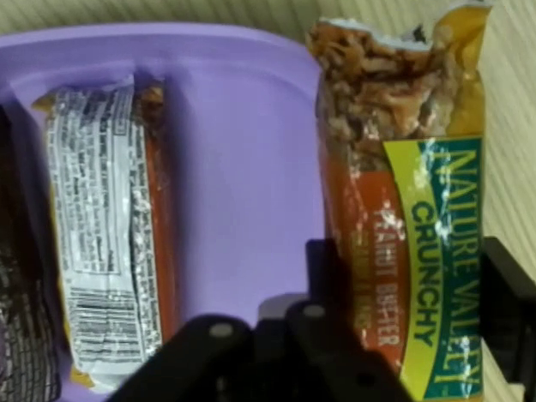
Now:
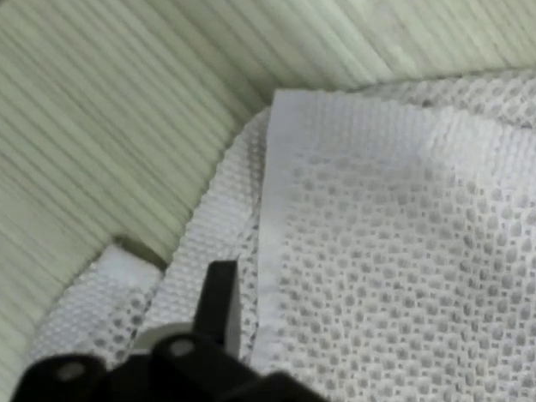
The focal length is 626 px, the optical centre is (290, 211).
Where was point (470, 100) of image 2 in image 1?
out of view
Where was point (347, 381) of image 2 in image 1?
out of view
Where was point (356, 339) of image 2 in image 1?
out of view
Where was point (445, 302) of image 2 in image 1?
out of view
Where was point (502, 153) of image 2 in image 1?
out of view
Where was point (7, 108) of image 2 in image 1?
out of view
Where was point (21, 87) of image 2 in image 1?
out of view
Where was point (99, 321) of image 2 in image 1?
out of view
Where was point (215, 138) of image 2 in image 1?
out of view
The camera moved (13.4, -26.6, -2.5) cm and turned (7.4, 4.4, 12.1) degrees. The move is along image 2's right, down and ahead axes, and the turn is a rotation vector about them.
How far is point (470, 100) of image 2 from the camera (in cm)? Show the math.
Match in image 1: out of view, so can't triangulate
Depth ≈ 19.4 cm
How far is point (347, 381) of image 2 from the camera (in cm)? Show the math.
Match in image 1: out of view, so can't triangulate
Depth ≈ 20.6 cm
